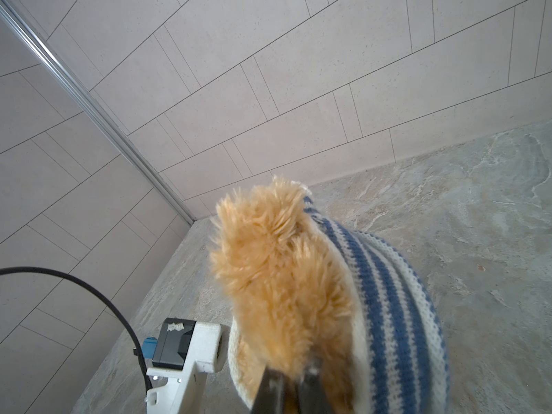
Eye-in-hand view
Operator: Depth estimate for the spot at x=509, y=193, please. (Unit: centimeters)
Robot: 36.1
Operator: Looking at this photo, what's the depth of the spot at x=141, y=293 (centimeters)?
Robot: 72.7
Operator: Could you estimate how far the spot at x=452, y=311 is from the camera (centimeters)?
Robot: 28.2
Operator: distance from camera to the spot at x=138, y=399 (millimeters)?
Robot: 420
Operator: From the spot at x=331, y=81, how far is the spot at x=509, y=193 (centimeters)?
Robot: 38.2
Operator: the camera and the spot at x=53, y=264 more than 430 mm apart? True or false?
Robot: True.
